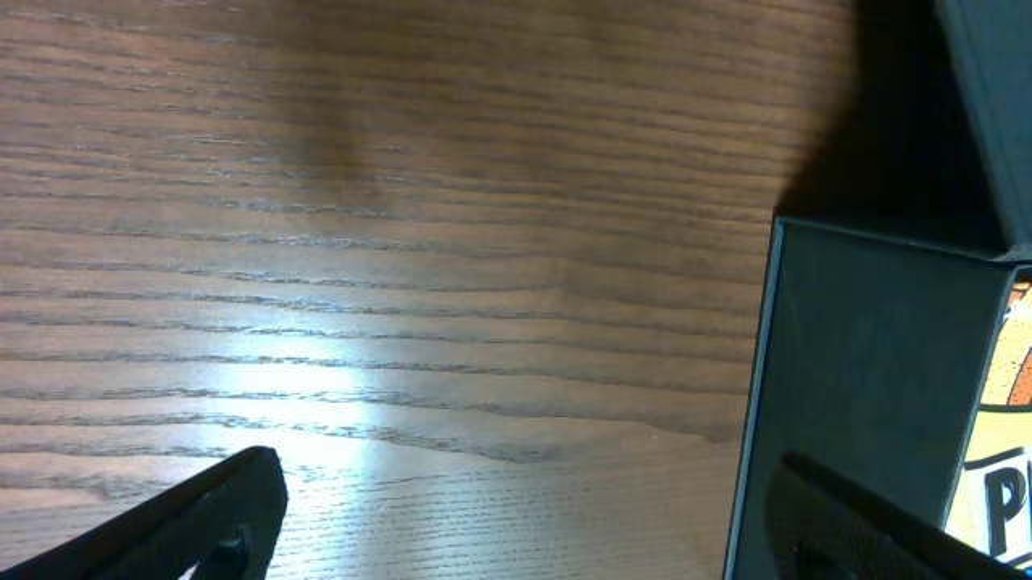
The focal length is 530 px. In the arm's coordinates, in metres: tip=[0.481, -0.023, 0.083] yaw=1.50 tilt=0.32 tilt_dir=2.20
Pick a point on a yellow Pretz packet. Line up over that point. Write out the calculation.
Yellow Pretz packet: at (990, 509)
Where the gripper would land: (451, 324)
Gap right in the image ≈ 0.141 m
Gap up in the image ≈ -0.038 m
Image right, in the arm's axes = (cos(yaw), sin(yaw)) = (cos(1.50), sin(1.50)) = (0.071, 0.997)
Image up, in the arm's axes = (-sin(yaw), cos(yaw)) = (-0.997, 0.071)
Move = gap right × image right + gap up × image up = 0.141 × (0.071, 0.997) + (-0.038) × (-0.997, 0.071) = (0.048, 0.138) m
New position = tip + move = (0.481, -0.023) + (0.048, 0.138) = (0.529, 0.115) m
Length of the move = √(0.048² + 0.138²) = 0.146 m
Already lined up (within 0.02 m)? 0.146 ≥ 0.02, so no
